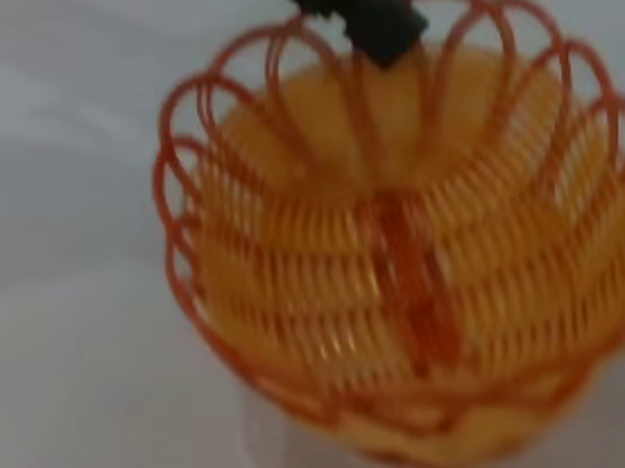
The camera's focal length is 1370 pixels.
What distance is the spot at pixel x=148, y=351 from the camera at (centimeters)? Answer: About 41.5 cm.
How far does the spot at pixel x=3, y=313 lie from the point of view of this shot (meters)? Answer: About 0.434 m.
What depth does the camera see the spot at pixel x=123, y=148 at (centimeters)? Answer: About 52.5 cm.
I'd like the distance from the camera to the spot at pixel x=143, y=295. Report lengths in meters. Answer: About 0.441 m.
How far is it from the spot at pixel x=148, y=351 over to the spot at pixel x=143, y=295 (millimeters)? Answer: About 31 mm.
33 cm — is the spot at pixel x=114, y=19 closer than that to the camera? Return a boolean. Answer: False
